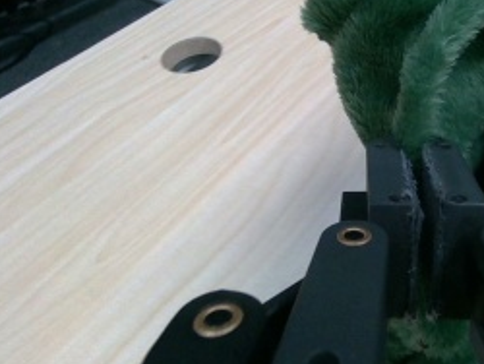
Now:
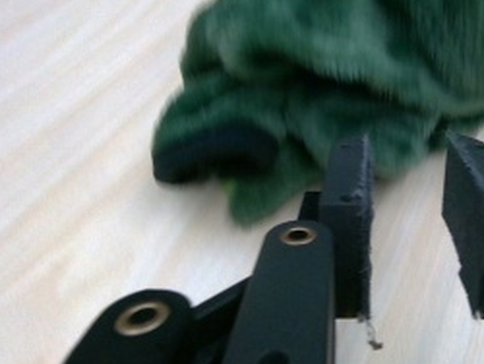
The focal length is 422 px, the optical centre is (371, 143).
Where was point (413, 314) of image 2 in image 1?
out of view
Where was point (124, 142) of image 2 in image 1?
hidden
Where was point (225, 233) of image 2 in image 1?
out of view
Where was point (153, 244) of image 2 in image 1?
out of view
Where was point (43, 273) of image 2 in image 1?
out of view
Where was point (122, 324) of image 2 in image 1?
on the gripper
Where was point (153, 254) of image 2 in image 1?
out of view
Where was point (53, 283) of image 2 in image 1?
out of view
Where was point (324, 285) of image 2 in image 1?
on the gripper
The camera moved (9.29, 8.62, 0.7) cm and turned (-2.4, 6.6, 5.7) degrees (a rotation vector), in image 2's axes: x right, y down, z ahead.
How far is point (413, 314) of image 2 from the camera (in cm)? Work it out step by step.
Same point in image 1: out of view, so can't triangulate
Depth by eye ≈ 15.3 cm
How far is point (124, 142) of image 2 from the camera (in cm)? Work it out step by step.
Same point in image 1: hidden, so can't triangulate
Depth by eye ≈ 19.9 cm
